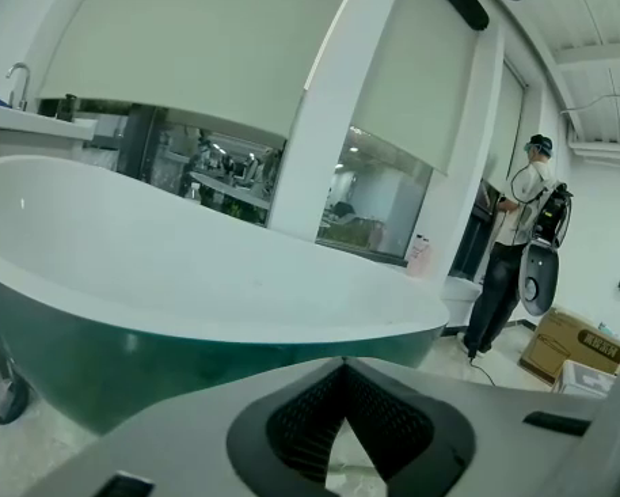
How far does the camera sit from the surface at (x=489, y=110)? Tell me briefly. Looks like 0.836m.
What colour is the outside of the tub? Dark green or teal
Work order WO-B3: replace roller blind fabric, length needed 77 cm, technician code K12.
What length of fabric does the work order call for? The work order calls for 77 cm of fabric.
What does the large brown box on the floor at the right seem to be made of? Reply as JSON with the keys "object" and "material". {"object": "brown box", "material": "cardboard"}
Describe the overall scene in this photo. The view is of a bright indoor room with a large bathtub in front of windows whose blinds are partly lowered. A person wearing a cap and a backpack-like device stands near the windows on the right, with boxes on the floor nearby. The gripper's dark, textured fingers are visible at the bottom.
